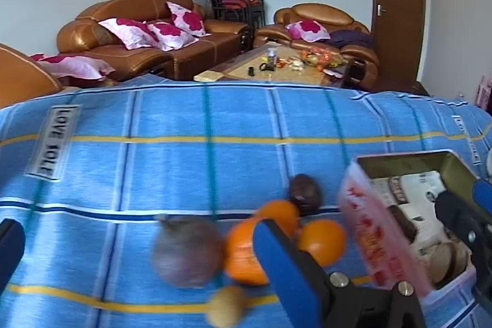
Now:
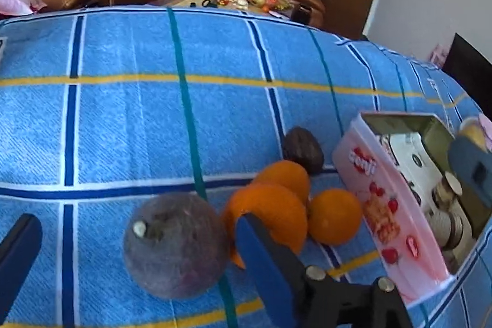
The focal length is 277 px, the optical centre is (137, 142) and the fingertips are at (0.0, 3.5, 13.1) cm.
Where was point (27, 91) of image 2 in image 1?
[95, 145]
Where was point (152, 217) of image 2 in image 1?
[168, 225]
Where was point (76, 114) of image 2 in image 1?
[128, 163]
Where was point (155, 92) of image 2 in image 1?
[187, 150]
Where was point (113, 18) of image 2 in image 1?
[160, 93]
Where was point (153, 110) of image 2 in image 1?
[185, 162]
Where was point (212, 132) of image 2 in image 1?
[229, 179]
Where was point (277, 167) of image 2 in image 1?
[272, 204]
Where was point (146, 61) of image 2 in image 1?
[182, 127]
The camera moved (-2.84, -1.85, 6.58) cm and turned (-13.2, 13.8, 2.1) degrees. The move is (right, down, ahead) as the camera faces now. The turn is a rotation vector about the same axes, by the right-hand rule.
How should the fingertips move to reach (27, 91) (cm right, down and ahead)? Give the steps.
In image 1: (95, 145)
Lens distortion: too large to triangulate
Depth by eye ~ 17.9 cm
Right of the camera ~ -7.6 cm
Down from the camera ~ -3.6 cm
Offset = (right, down, depth) - fingertips = (-7.6, -3.6, 17.9) - (0.0, 3.5, 13.1) = (-7.6, -7.1, 4.8) cm
Would the fingertips close on that exact spot? no
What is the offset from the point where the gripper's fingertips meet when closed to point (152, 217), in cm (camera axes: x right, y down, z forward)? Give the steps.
In image 1: (168, 225)
Lens distortion: small
Corrected for the turn = (168, 225) rotated by (13.2, -13.8, -2.1) degrees = (103, 159)
Disparity in y = 159 - 217 = -58 px
Pixels from centre = 159 - 142 = 17 px
Depth = (focal length * move down - pixels from centre * move ahead) / disparity = (277 * (-1.85) - 17 * 6.58) / (-58) = (-512.45 - 111.86) / (-58) = -624.31 / (-58) = 10.8 cm
Right of the camera = (x - centre x) * depth / focal length = (152 - 137) * 10.8 / 277 = 0.6 cm
Down from the camera = (y - centre y) * depth / focal length = (217 - 142) * 10.8 / 277 = 2.9 cm
Offset = (right, down, depth) - fingertips = (0.6, 2.9, 10.8) - (0.0, 3.5, 13.1) = (0.6, -0.6, -2.3) cm
Would the fingertips close on that exact spot? maybe
